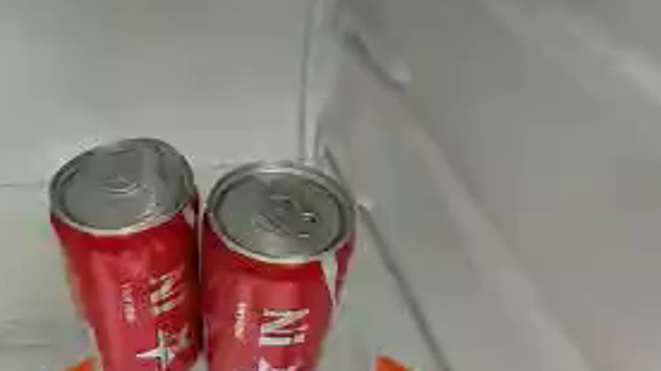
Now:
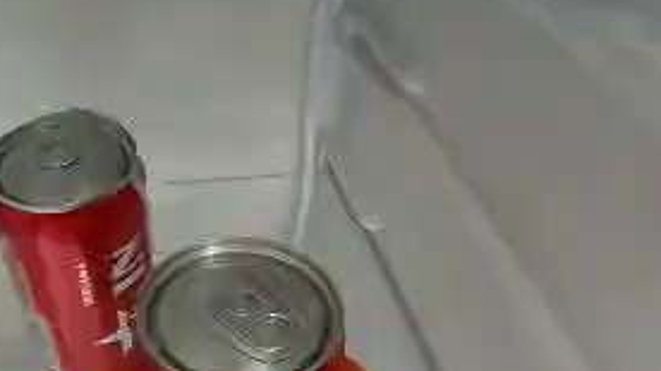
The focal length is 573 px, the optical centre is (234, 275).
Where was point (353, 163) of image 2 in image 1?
[350, 148]
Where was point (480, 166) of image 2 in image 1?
[456, 140]
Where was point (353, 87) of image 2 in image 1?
[348, 78]
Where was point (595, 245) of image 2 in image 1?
[547, 199]
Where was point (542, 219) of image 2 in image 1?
[506, 181]
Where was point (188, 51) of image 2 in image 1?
[198, 49]
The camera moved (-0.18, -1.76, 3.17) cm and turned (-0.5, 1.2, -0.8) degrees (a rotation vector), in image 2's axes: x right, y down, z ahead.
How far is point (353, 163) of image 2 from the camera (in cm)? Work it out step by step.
Match in image 1: (350, 148)
Lens distortion: small
Corrected for the turn = (350, 148) rotated by (0.5, -1.2, 0.8) degrees = (340, 145)
Shift in y = 145 - 163 = -18 px
Pixels from centre = 145 - 275 = -130 px
Depth = (focal length * move down - pixels from centre * move ahead) / shift = (573 * (-1.76) - (-130) * 3.17) / (-18) = (-1008.48 - (-412.1)) / (-18) = -596.38 / (-18) = 33.1 cm
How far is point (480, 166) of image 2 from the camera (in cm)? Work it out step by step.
Match in image 1: (456, 140)
Lens distortion: small
Corrected for the turn = (456, 140) rotated by (0.5, -1.2, 0.8) degrees = (445, 139)
Shift in x = 445 - 480 = -35 px
Pixels from centre = 445 - 234 = 211 px
Depth = (focal length * move right - pixels from centre * move ahead) / shift = (573 * (-0.18) - 211 * 3.17) / (-35) = (-103.14 - 668.87) / (-35) = -772.01 / (-35) = 22.1 cm
